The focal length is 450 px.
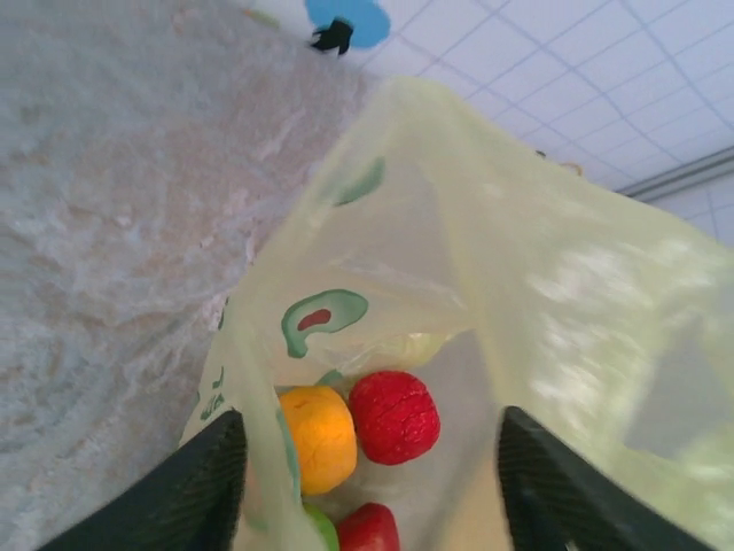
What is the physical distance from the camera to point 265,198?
0.354 m

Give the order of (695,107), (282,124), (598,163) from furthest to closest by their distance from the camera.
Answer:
1. (598,163)
2. (695,107)
3. (282,124)

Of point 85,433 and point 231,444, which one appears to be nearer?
point 231,444

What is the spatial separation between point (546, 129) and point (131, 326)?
1.877ft

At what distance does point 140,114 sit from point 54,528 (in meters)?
0.256

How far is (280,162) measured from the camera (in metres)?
0.371

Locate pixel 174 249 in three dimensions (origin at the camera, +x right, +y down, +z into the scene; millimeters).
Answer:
(-128, -19, 301)

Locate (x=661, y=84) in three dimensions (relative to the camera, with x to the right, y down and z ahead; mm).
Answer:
(360, -235, 541)

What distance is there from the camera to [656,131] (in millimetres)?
634

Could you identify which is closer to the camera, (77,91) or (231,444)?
(231,444)

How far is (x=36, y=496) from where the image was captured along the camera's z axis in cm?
22.7

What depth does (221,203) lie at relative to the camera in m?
0.330

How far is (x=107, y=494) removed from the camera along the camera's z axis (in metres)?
0.245

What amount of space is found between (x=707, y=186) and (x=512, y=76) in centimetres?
44.8

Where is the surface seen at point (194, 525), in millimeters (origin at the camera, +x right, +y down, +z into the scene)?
(-27, 39, 70)

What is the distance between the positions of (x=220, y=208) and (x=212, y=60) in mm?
127

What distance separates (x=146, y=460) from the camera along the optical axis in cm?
26.0

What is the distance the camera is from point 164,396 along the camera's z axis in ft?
0.902

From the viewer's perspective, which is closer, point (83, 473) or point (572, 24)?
point (83, 473)

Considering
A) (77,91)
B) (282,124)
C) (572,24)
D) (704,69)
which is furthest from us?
(704,69)

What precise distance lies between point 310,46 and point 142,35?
0.173m

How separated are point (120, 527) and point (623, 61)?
611 millimetres

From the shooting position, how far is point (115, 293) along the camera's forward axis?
0.894ft
